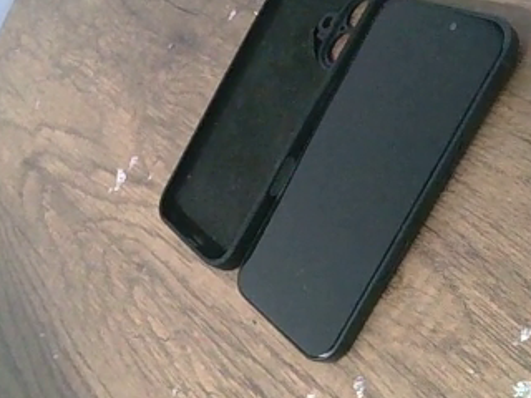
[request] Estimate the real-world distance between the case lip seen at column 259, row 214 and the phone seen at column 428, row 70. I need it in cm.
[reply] 9.8 centimeters
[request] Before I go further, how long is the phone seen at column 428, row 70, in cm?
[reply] 14.6 centimeters
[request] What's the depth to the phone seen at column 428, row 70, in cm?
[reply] 25.2 centimeters
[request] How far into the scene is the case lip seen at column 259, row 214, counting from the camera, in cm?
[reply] 29.7 centimeters
